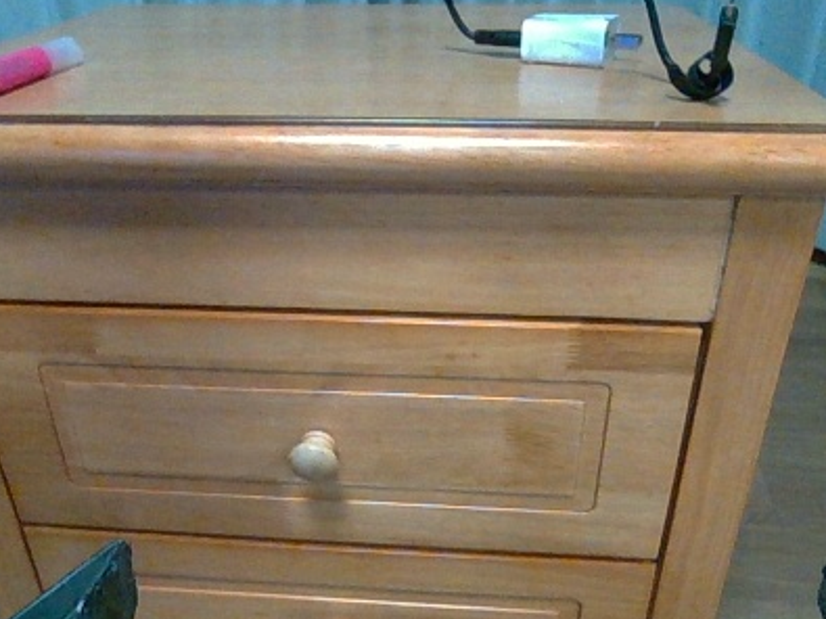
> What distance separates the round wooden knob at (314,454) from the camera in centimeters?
43.0 cm
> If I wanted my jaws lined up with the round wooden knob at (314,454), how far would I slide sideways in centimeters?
left 5.0 cm
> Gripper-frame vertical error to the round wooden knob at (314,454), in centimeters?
down 18.1 cm
